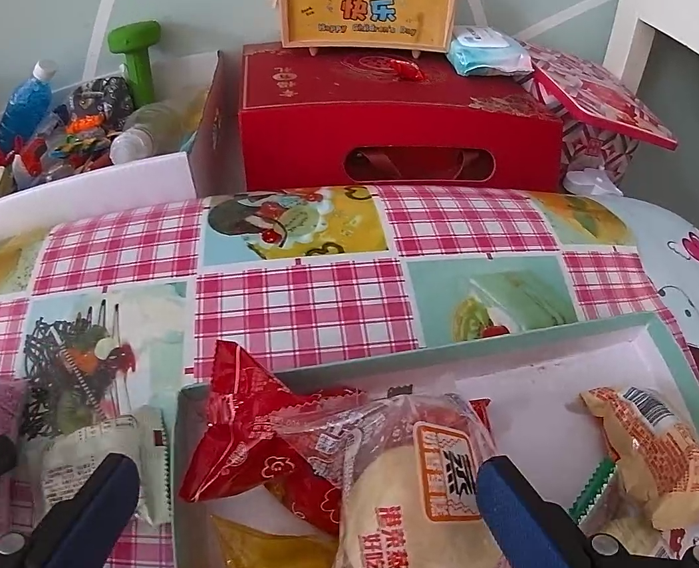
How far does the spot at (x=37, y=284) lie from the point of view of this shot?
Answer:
~8.7 in
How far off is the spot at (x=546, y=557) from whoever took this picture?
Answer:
~2.5 in
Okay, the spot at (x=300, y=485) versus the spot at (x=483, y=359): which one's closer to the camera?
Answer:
the spot at (x=300, y=485)
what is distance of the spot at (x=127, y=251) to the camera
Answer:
~9.5 in
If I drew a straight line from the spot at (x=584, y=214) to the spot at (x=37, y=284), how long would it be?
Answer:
~16.4 in
